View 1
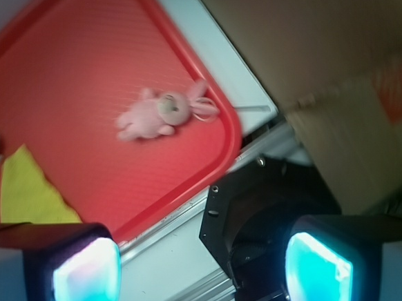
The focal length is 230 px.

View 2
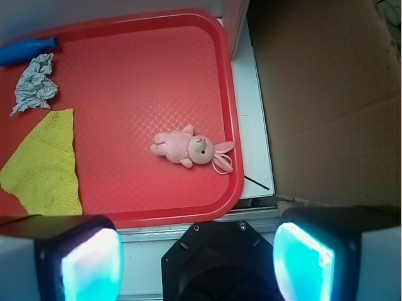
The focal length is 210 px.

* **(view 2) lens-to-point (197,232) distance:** 0.269 metres
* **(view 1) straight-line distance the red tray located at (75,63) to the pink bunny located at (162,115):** 0.134 metres
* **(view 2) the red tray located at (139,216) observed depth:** 0.281 metres
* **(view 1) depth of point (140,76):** 0.266 metres
